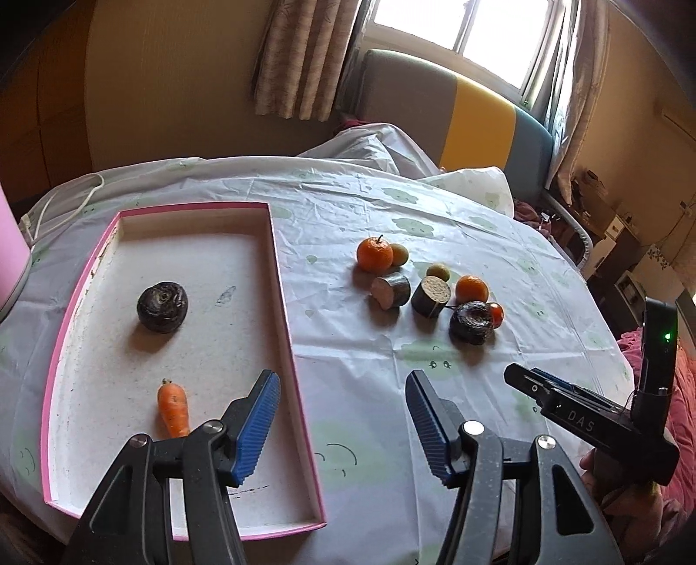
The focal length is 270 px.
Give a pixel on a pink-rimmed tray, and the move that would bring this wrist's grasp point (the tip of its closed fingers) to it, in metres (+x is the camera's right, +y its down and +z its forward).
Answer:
(246, 282), offset (-0.086, -0.053, 0.099)

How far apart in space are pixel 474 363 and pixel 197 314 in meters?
0.253

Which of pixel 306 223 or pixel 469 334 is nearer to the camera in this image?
pixel 469 334

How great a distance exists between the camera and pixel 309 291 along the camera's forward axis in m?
0.245

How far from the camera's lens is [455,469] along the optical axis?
0.201 feet

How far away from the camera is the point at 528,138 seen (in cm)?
91.4

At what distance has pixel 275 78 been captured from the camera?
71.7 cm

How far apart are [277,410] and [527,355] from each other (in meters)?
0.274

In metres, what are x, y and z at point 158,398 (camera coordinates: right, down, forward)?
(-0.115, 0.060, 0.131)

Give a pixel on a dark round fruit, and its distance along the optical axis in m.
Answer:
[162,306], 0.166 m

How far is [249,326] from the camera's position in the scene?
0.201m

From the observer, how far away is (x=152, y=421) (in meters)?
0.132

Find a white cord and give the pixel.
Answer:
[92, 193]

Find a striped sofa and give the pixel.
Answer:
(478, 117)

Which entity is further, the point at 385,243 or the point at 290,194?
the point at 290,194

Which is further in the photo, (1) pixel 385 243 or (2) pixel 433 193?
(2) pixel 433 193

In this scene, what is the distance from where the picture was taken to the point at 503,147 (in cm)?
94.1

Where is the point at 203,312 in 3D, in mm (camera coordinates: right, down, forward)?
(-114, 7, 198)

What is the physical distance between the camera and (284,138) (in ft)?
3.266

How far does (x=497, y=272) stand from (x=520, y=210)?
103.9 centimetres

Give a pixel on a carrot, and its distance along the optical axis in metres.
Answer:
(173, 412), 0.127 metres

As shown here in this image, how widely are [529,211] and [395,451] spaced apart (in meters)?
1.376
